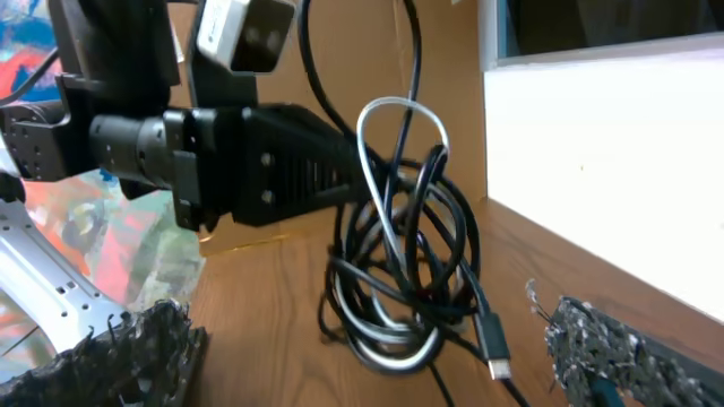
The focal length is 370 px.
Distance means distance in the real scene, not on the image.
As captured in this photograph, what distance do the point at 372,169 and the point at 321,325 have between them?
50.4 cm

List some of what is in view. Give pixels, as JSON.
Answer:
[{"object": "small plug", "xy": [494, 361]}, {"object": "white cord", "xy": [363, 127]}]

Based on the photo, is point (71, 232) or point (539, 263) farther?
point (71, 232)

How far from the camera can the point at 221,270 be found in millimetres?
880

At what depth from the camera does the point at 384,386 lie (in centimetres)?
48.7

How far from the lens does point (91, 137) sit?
246 millimetres

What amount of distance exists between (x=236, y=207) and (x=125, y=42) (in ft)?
0.400

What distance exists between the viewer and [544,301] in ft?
1.978

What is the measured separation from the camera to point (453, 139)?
1.013 meters

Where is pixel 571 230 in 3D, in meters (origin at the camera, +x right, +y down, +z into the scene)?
(0.446, 0.060, 0.763)

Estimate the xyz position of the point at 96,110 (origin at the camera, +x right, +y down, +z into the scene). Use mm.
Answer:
(-175, -61, 242)

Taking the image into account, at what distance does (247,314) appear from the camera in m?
0.689

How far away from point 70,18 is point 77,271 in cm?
29.8

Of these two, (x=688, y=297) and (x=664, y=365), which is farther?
(x=688, y=297)

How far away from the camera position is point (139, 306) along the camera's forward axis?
99.1 cm

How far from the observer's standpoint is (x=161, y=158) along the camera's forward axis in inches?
8.62

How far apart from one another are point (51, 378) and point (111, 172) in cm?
22.5
